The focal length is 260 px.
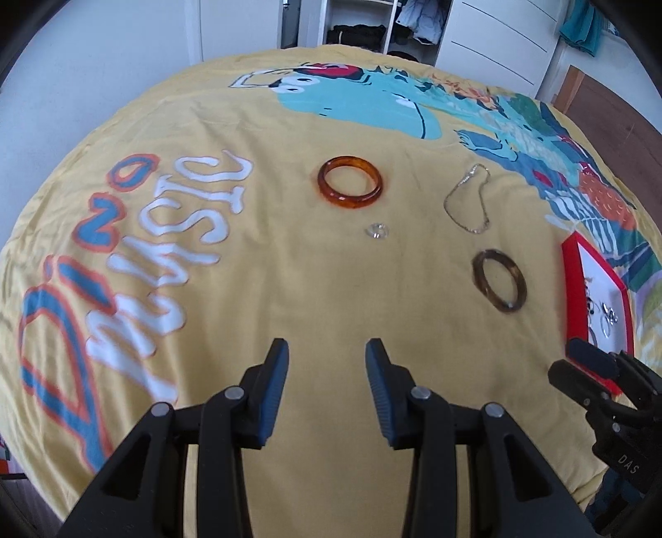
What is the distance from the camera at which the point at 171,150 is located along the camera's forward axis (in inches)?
10.98

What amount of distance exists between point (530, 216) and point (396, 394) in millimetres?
385

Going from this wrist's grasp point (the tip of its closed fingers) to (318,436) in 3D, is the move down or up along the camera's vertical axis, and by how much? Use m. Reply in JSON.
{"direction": "down", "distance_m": 0.067}

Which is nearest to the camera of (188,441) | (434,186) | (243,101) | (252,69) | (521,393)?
(188,441)

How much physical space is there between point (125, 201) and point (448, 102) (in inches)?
28.93

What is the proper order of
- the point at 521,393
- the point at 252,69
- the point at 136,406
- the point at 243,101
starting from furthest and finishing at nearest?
the point at 252,69 > the point at 243,101 > the point at 521,393 > the point at 136,406

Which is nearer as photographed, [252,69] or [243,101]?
[243,101]

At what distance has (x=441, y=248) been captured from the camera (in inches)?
9.43

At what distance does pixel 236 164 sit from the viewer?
0.884 ft

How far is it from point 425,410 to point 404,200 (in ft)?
0.799

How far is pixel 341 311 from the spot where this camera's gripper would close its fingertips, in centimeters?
6.5

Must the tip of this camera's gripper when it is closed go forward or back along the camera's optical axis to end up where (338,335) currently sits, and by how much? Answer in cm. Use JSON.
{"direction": "forward", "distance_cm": 5.2}

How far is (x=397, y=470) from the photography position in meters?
0.133

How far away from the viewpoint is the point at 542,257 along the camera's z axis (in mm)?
255

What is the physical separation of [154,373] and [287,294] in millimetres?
121

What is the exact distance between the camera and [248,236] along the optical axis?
0.221 metres

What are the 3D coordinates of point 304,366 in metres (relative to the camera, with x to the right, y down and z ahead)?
(-0.016, 0.060, 0.168)

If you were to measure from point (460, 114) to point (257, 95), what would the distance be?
1.528 feet

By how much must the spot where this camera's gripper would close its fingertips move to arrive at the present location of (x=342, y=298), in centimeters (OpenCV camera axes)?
(1.2, -2.0, 6.9)

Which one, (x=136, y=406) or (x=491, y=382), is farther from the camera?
(x=491, y=382)

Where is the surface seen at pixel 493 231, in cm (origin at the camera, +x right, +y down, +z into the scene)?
(20.7, -6.0, 26.5)

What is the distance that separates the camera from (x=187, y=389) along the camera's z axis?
142 mm

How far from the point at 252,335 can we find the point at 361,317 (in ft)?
0.271

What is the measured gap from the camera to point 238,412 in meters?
0.070

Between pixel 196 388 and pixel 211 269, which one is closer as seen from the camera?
pixel 196 388

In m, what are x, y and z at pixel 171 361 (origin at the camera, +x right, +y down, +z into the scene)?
(-0.110, 0.058, 0.149)

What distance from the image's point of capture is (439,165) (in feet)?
1.035
